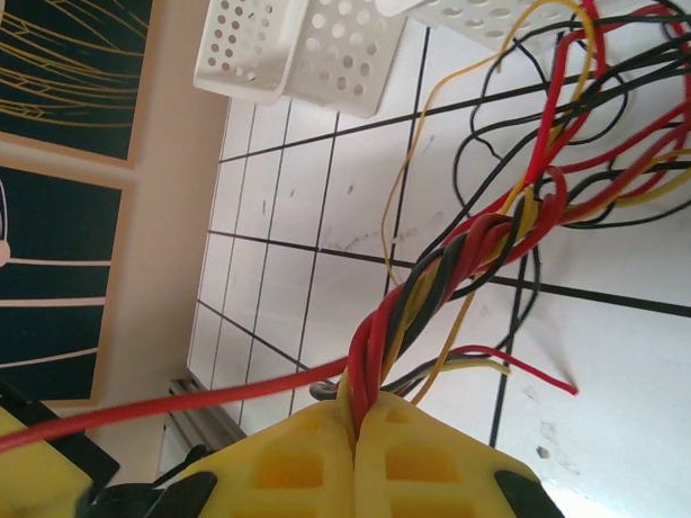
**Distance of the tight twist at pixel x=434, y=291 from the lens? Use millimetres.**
~91 millimetres

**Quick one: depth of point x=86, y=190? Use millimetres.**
~613 millimetres

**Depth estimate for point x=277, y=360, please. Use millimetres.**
~418 millimetres

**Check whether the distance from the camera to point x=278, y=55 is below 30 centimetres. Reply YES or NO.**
NO

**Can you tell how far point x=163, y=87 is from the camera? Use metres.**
~0.66 metres

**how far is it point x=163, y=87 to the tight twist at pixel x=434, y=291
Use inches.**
~27 inches

